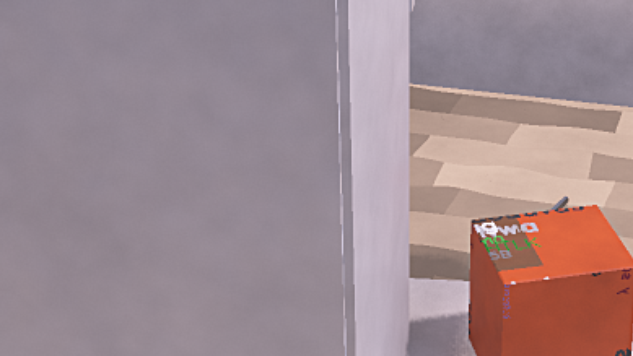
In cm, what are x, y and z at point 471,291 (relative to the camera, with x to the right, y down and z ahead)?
(9.4, 6.9, 83.4)

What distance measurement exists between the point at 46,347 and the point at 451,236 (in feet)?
1.178

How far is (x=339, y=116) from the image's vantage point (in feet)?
1.928

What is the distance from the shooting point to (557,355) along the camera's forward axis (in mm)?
785

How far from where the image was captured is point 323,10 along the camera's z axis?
0.562 m

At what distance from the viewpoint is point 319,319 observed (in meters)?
0.642

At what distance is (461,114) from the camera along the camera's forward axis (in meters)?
1.118

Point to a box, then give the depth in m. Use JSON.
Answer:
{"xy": [550, 304], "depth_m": 0.766}

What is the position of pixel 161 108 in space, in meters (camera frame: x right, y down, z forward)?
(-0.067, -0.031, 0.602)

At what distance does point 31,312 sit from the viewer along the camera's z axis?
67.5cm

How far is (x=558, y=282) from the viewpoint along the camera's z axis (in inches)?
29.91

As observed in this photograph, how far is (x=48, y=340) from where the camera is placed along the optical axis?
2.238ft
